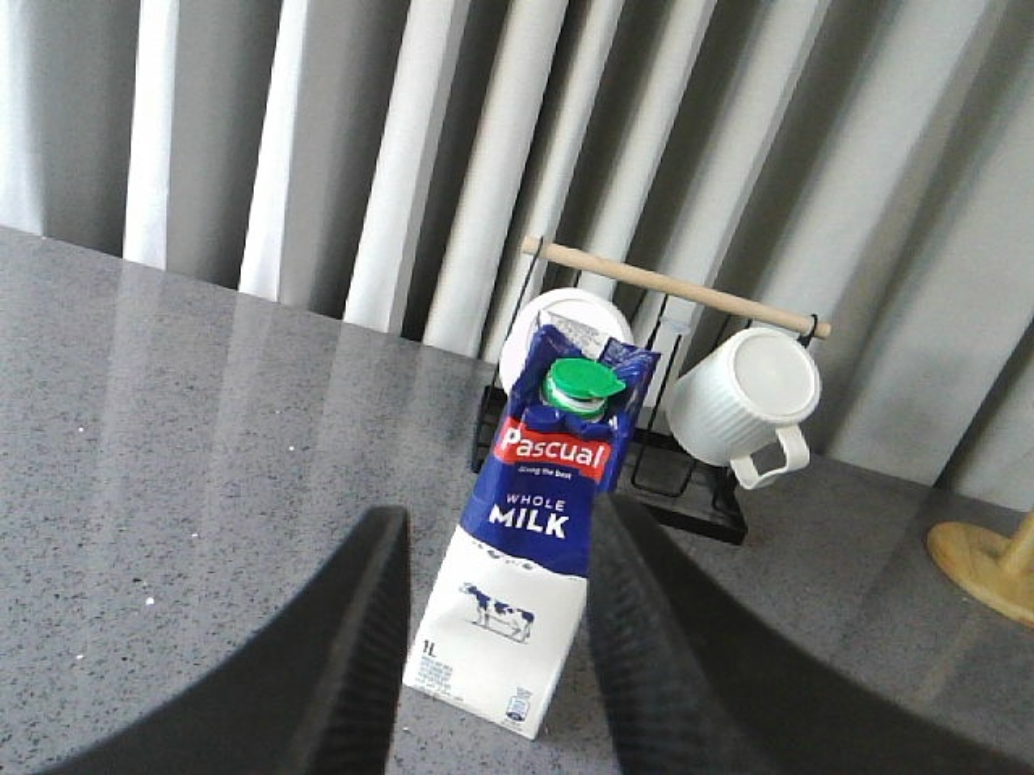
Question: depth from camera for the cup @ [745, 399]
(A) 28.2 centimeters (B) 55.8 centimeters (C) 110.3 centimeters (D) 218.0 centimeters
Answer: (B) 55.8 centimeters

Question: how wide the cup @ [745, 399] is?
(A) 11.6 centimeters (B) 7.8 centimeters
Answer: (A) 11.6 centimeters

